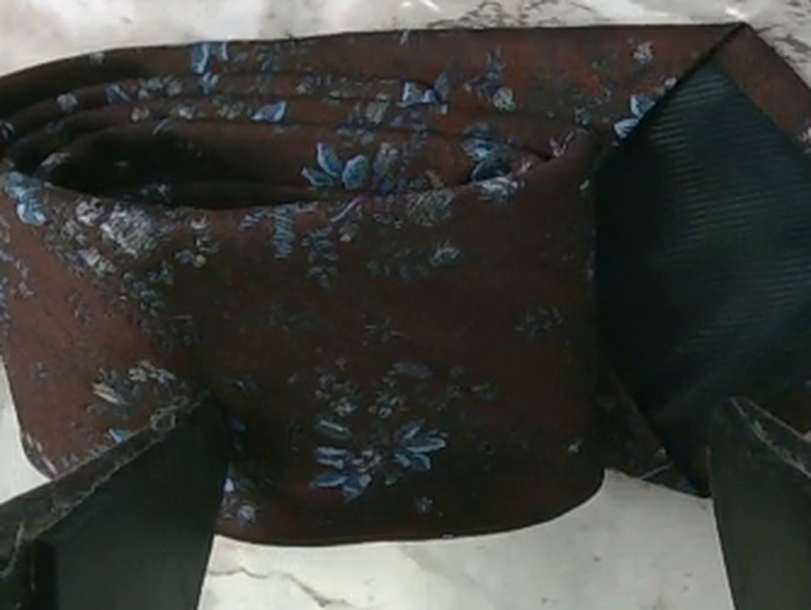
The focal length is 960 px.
the looped fabric near (321, 234) offset left or right	left by 0.8 inches
fingertip plane to the looped fabric near (321, 234)	0.3 inches
